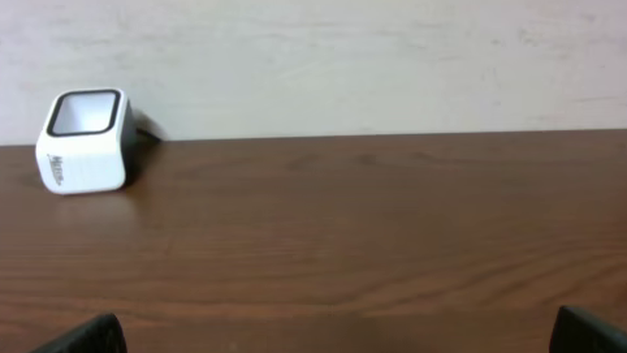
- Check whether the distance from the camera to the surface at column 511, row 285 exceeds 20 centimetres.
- yes
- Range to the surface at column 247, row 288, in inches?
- 13 inches
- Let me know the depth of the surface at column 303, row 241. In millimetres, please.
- 394 millimetres
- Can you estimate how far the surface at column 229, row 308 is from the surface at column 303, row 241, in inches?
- 4 inches
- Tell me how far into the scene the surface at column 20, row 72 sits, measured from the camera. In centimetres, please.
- 56 centimetres
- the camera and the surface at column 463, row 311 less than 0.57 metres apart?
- yes
